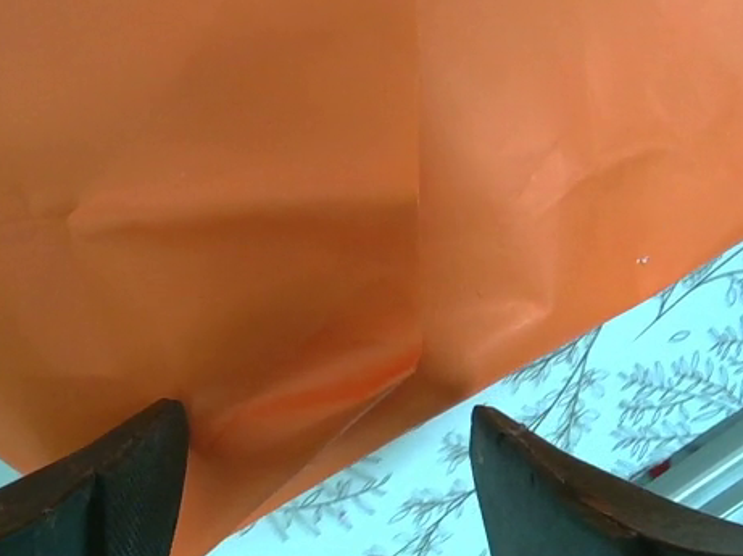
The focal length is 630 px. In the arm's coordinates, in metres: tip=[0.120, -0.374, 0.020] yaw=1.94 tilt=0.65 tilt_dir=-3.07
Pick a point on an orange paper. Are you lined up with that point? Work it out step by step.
Orange paper: pixel (300, 194)
Spot straight below the gripper: (322, 408)
Gap right in the picture ≈ -0.005 m
Gap up in the picture ≈ 0.051 m
Picture right, in the arm's axes = (cos(yaw), sin(yaw)) = (cos(1.94), sin(1.94)) = (-0.361, 0.933)
Picture up, in the arm's axes = (-sin(yaw), cos(yaw)) = (-0.933, -0.361)
Move = gap right * picture right + gap up * picture up = -0.005 * (-0.361, 0.933) + 0.051 * (-0.933, -0.361) = (-0.046, -0.023) m
Goal = tip + move = (0.120, -0.374) + (-0.046, -0.023) = (0.074, -0.397) m
Length of the move = sqrt((-0.046)^2 + (-0.023)^2) = 0.051 m
Lined up (within 0.02 m)? 0.051 >= 0.02, so no
